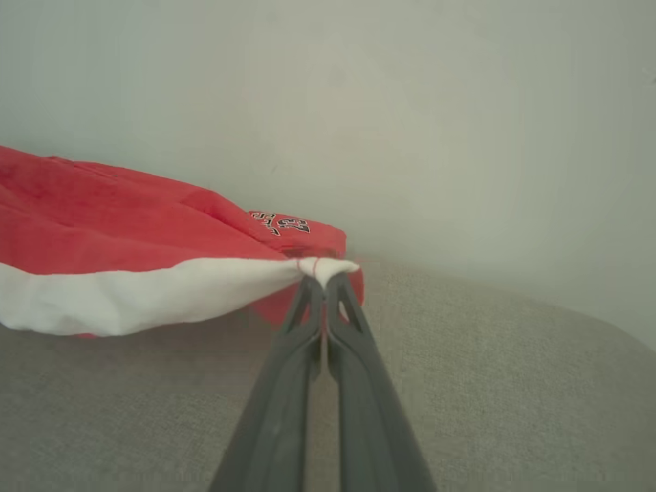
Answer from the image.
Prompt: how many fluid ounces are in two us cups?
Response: two us cups is 16 us fluid ounces.

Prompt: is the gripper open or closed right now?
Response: closed, pinching fabric

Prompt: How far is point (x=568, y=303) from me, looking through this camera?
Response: The camera is separated from point (x=568, y=303) by 0.462 m.

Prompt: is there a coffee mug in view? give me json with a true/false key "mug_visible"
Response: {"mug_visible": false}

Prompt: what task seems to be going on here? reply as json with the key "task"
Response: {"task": "handling or folding a red and white piece of fabric"}

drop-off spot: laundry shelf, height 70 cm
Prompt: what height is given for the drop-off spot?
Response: 70 cm

